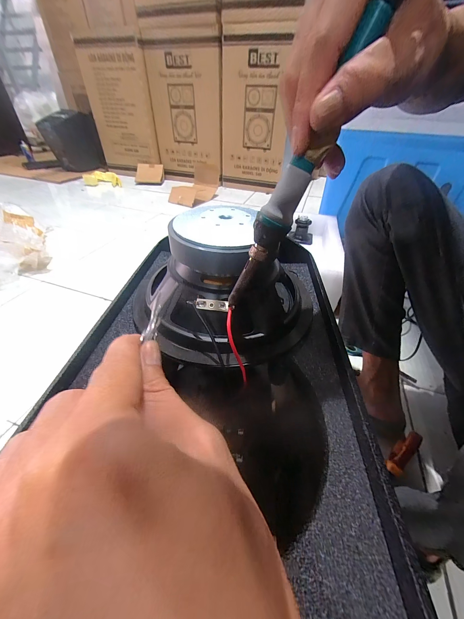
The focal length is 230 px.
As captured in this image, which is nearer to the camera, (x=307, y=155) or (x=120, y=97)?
(x=307, y=155)

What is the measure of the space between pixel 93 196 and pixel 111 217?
51.5 centimetres

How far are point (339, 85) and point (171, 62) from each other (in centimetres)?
208.2

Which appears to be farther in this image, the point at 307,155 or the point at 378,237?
the point at 378,237

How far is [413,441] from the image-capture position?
1.440 feet

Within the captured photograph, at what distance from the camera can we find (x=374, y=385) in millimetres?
468

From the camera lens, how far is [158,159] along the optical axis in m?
1.865

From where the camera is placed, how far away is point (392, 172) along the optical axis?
0.368 m

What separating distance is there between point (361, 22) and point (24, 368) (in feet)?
2.636

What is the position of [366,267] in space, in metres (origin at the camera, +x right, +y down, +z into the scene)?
(0.245, -0.077, 0.427)

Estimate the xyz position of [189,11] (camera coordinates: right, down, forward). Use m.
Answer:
(-0.241, -1.689, 1.332)

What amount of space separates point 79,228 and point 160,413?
1311 mm

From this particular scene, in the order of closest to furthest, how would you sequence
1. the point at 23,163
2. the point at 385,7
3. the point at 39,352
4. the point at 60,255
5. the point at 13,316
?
the point at 385,7 → the point at 39,352 → the point at 13,316 → the point at 60,255 → the point at 23,163

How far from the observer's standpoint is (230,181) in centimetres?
179.7

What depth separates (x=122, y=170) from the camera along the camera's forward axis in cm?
199.8

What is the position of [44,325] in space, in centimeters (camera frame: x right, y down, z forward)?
(-56.0, 4.8, 70.1)

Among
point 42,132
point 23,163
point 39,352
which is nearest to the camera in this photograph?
point 39,352

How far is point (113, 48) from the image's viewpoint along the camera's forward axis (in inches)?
57.11

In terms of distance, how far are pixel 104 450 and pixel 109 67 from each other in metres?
2.258

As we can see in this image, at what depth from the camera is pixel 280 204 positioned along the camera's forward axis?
152 mm

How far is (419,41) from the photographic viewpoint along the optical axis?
0.120m

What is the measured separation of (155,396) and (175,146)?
6.853ft
